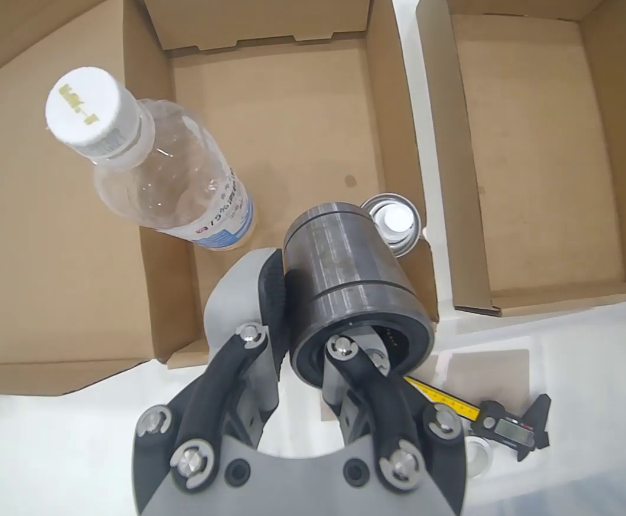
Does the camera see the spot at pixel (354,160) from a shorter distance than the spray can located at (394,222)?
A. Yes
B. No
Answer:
B
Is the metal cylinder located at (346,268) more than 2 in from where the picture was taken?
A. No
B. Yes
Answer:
B
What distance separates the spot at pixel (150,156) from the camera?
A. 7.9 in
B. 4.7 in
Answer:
B
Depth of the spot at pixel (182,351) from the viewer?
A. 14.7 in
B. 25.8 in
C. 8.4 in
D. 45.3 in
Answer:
C
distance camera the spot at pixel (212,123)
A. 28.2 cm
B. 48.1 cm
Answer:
A
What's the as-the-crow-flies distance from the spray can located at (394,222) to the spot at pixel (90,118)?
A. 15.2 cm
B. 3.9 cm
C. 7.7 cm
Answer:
A
